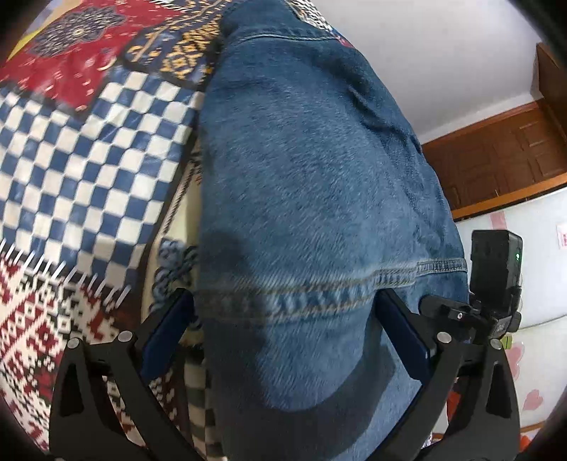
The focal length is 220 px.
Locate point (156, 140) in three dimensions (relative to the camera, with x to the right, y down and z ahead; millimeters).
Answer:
(-83, -57, 116)

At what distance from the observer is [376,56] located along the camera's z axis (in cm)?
100.1

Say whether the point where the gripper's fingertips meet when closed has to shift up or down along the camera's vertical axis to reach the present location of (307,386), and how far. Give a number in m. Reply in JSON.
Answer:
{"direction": "down", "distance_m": 0.030}

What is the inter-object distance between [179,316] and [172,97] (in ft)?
0.453

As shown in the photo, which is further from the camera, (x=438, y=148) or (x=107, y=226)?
(x=438, y=148)

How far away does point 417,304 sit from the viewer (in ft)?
0.450

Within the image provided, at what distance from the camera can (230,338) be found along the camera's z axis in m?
0.077

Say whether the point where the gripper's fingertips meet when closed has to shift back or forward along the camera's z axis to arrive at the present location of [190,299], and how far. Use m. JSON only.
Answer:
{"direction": "back", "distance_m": 0.033}

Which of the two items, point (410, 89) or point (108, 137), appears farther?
point (410, 89)

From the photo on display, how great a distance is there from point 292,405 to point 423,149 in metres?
2.344

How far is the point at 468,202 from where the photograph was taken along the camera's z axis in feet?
4.281

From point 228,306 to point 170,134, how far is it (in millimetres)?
114

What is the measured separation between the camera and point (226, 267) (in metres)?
0.081

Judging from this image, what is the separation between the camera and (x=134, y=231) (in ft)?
0.318

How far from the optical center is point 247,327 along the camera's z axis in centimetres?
7.5

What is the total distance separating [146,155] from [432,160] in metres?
2.241

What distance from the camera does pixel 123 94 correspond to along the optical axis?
0.097 metres

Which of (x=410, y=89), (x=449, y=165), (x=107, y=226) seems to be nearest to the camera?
(x=107, y=226)

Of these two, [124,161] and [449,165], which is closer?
[124,161]

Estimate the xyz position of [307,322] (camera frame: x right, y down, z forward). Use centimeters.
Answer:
(0.9, 3.5, 7.6)

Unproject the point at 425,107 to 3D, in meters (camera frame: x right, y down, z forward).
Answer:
(1.226, -1.050, 1.381)

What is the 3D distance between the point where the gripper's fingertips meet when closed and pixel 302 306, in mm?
55

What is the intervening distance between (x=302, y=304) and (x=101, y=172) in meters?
0.132

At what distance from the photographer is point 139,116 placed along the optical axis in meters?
0.108

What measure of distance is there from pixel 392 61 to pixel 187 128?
159.5 cm

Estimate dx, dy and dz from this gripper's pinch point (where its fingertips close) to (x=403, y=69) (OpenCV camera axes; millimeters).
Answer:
(836, -1153, 930)

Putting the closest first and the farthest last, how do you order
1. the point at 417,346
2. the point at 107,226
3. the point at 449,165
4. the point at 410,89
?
the point at 417,346, the point at 107,226, the point at 410,89, the point at 449,165
